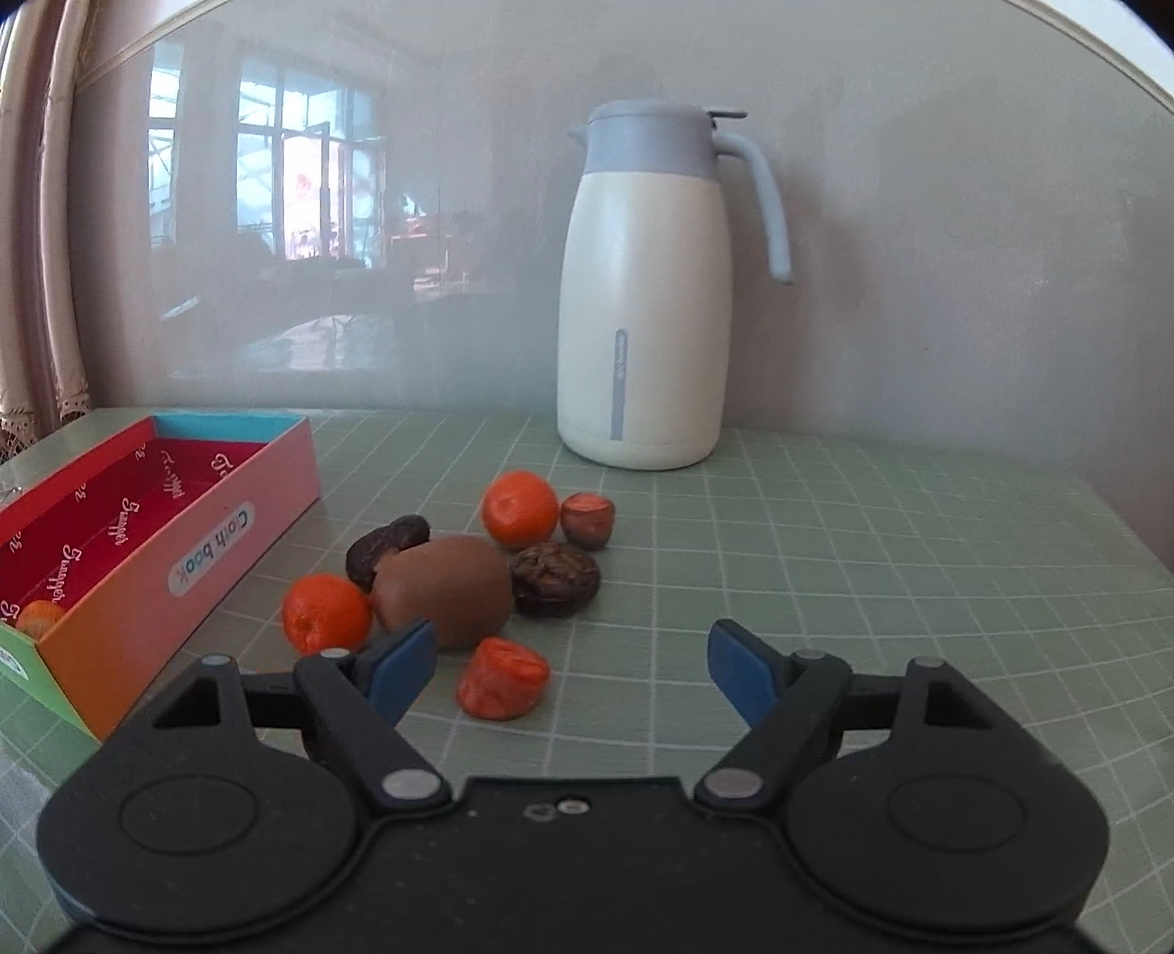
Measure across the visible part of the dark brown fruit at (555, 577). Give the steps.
True size: about 3.3 cm
Edges: (555, 541), (555, 616)
Size in the image = 616 - 541 = 75 px
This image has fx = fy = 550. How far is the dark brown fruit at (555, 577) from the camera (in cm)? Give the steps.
Depth = focal length * true size / size in the image = 550 * 3.3 / 75 = 24.2 cm
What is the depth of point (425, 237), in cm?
45.2
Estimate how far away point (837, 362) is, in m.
0.45
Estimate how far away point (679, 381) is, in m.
0.35
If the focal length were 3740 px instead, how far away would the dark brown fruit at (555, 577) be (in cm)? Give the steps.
Depth = focal length * true size / size in the image = 3740 * 3.3 / 75 = 164.6 cm
